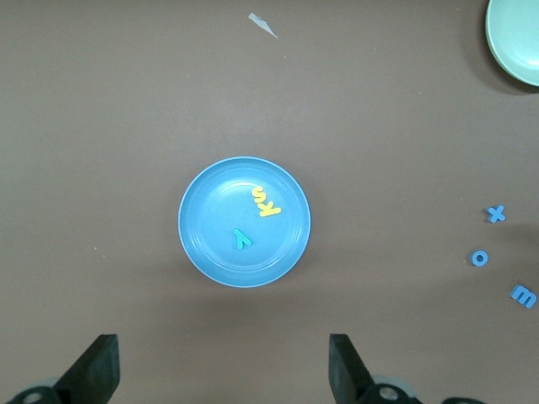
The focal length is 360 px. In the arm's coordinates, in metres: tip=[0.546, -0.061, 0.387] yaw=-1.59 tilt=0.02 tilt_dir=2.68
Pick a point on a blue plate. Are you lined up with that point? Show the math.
Blue plate: pixel (243, 208)
Going straight down, the gripper lands at: (243, 221)
Error right in the picture ≈ 0.001 m
Error up in the picture ≈ 0.019 m
Picture right, in the arm's axes = (cos(yaw), sin(yaw)) = (cos(-1.59), sin(-1.59)) = (-0.019, -1.000)
Picture up, in the arm's axes = (-sin(yaw), cos(yaw)) = (1.000, -0.019)
Move = error right × picture right + error up × picture up = 0.001 × (-0.019, -1.000) + 0.019 × (1.000, -0.019) = (0.019, -0.001) m
Target = tip + move = (0.546, -0.061) + (0.019, -0.001) = (0.565, -0.062) m
Length of the move = √(0.019² + (-0.001)²) = 0.019 m
Lined up (within 0.02 m)? 0.019 < 0.02, so yes
